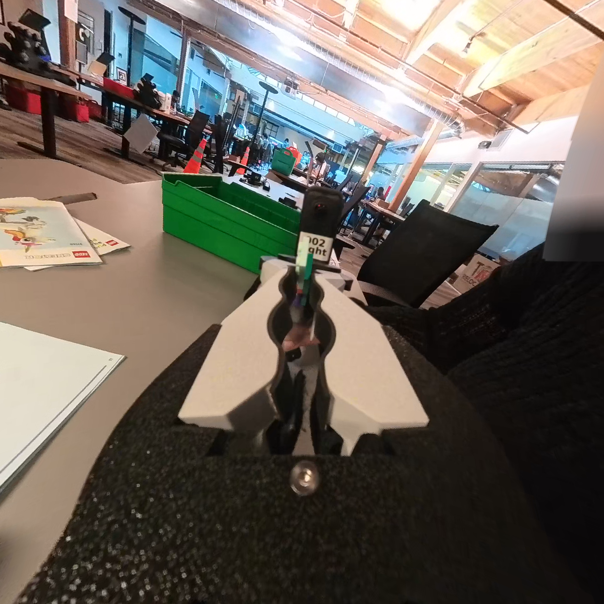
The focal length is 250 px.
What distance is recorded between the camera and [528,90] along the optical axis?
4.109 meters

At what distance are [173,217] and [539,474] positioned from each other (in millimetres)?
553

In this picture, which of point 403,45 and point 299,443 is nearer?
point 299,443

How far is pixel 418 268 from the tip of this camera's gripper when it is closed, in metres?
0.989

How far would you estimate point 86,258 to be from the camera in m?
0.320

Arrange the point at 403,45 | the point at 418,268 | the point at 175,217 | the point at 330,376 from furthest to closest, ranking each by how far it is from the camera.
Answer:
the point at 403,45 > the point at 418,268 > the point at 175,217 > the point at 330,376

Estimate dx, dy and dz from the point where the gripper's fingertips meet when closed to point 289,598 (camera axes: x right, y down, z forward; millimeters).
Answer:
(-2, 58, -115)

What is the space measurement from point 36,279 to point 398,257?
113.4cm

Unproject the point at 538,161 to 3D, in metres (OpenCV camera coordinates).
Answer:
(3.728, -2.220, 3.996)

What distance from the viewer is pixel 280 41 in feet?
15.443

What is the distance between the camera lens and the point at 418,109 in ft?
15.807

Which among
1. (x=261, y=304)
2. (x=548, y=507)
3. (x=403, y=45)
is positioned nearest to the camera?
(x=261, y=304)

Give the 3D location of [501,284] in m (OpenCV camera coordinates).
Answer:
(0.250, -0.022, 0.318)

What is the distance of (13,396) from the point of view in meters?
0.174

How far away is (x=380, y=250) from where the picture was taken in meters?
1.251

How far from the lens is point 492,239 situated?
4558mm

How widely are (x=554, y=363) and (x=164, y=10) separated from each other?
7775 mm

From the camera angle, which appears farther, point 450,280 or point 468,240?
point 450,280

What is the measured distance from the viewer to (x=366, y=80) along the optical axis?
184.65 inches

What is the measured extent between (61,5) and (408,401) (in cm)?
796.2

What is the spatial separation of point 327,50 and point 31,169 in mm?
5824

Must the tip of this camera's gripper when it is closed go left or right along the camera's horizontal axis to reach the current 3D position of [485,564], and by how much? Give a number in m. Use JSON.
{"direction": "right", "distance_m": 0.029}

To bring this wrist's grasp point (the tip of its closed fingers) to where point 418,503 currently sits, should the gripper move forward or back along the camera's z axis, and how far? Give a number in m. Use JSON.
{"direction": "back", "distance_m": 0.106}

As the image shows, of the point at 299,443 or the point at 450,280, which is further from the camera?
the point at 450,280

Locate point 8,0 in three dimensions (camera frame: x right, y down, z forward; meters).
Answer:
(-4.405, -4.532, 3.809)

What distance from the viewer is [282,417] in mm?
249

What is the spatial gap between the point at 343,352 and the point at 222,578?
58mm
